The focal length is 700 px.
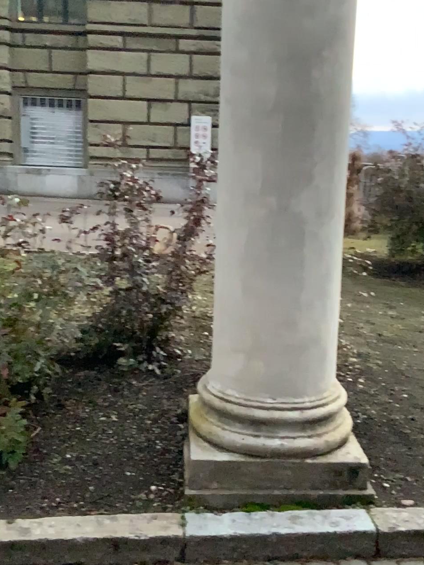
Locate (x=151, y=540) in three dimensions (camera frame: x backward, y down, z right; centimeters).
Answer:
(-259, 94, -22)

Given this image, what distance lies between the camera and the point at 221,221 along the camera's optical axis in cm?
276

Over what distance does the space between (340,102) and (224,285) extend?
85 cm

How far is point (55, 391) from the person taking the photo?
364cm

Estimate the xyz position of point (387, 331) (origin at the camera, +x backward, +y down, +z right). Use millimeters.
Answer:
(-4831, 336, 1208)

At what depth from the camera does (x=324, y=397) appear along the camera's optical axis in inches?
115

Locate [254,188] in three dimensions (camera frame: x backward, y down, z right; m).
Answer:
(-2.68, -0.36, 0.16)

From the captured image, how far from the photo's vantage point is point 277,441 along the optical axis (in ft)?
9.17

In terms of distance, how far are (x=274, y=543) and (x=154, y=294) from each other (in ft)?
5.71

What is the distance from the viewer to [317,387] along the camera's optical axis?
2.89 meters

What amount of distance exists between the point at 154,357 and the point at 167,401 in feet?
1.45

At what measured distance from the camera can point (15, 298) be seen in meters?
3.08

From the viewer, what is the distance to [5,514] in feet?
8.80

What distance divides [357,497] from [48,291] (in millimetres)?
1569

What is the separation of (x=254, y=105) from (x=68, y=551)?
1.76 meters

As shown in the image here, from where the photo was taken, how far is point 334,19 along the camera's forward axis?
2590 millimetres

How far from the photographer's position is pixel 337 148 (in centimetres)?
273
